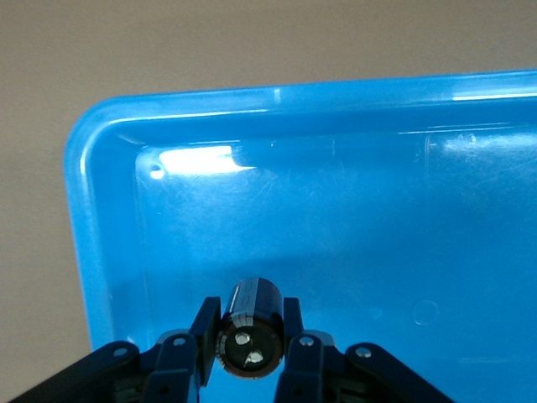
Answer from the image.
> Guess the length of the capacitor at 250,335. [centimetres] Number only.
4.7
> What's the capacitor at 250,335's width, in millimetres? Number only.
25
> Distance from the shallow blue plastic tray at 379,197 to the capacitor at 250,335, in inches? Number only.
4.2
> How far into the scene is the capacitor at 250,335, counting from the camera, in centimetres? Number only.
13.2
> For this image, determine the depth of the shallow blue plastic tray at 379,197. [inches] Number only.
7.3
